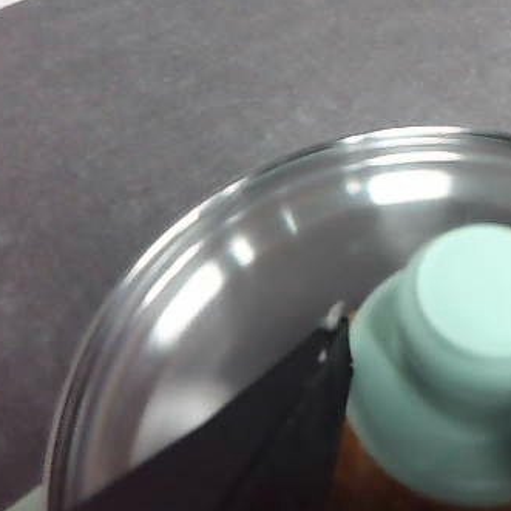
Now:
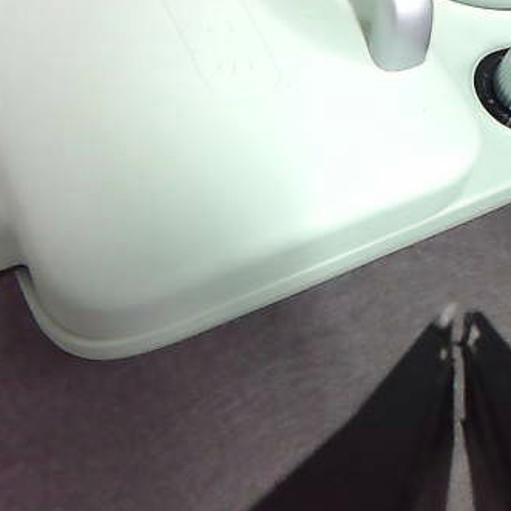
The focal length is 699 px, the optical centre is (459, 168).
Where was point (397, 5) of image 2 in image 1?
out of view
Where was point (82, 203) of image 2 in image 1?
out of view
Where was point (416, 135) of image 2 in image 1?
out of view
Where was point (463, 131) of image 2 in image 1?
out of view
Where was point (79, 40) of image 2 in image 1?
out of view
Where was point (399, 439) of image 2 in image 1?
on the gripper
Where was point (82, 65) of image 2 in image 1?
out of view
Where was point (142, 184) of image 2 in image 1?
out of view
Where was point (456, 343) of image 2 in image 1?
on the gripper
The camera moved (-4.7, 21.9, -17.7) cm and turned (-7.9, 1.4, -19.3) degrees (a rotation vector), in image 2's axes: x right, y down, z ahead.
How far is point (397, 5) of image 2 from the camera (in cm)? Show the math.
In image 1: out of view, so can't triangulate
Estimated depth ≈ 26.0 cm
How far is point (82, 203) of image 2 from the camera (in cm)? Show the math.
In image 1: out of view, so can't triangulate
Estimated depth ≈ 22.1 cm
